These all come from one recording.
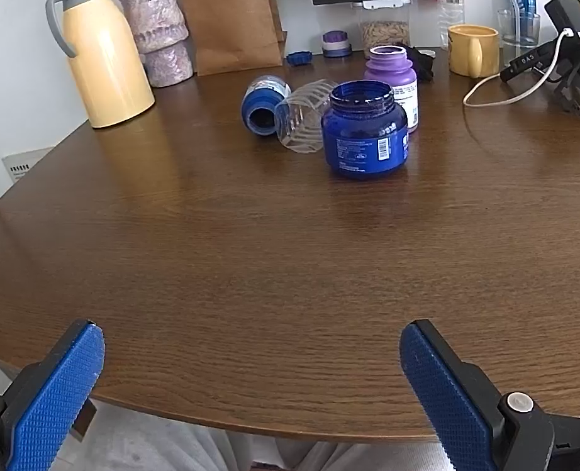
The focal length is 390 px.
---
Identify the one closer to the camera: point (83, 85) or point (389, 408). The closer one is point (389, 408).
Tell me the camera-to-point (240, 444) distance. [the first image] Roughly 41.4 centimeters from the viewpoint.
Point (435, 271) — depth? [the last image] About 27.5 centimeters from the camera.
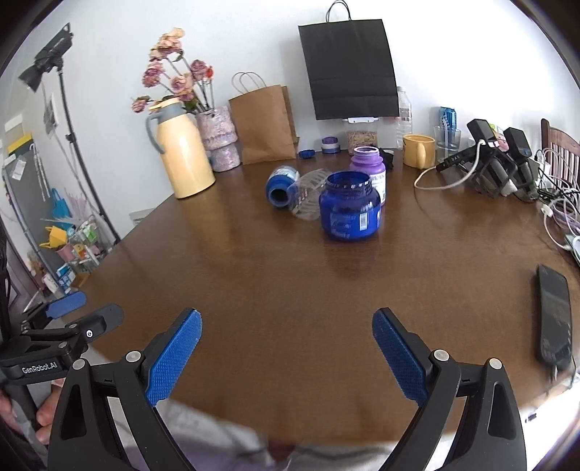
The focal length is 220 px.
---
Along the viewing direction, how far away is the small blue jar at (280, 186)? Maybe 38.7 centimeters.
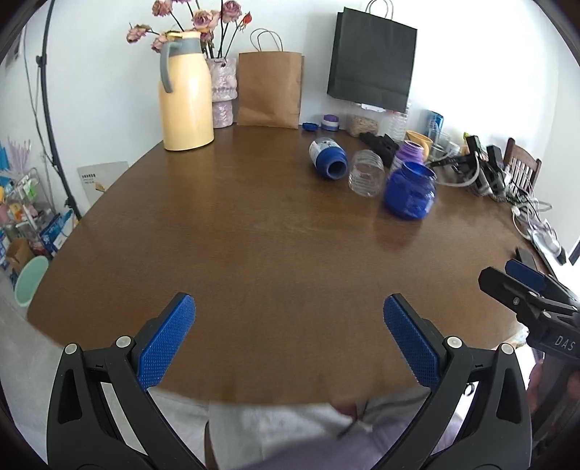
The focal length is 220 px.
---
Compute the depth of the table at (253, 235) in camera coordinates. The table at (253, 235) sits about 28.1 centimeters away.
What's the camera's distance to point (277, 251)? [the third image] 26.4 centimeters from the camera.
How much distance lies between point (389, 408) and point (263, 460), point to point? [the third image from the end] That's roughly 29.2 centimeters.
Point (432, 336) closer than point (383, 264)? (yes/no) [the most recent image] Yes.
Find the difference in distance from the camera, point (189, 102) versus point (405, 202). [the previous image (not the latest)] About 21.9 centimeters further away.
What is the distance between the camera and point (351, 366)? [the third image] About 16.5 centimeters from the camera.
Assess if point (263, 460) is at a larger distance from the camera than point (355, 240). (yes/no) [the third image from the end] Yes.
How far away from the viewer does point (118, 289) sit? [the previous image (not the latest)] Roughly 32.3 centimeters from the viewpoint.
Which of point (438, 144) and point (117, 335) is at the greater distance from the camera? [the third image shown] The more distant is point (438, 144).
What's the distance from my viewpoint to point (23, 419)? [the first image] I'd say 5.9 centimeters.
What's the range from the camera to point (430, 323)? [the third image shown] I'd say 7.3 centimeters.
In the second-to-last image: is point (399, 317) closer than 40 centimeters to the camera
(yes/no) Yes.
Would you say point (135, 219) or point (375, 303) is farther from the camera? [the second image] The more distant is point (135, 219).
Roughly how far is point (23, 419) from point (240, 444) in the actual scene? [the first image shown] About 41.3 centimeters apart.
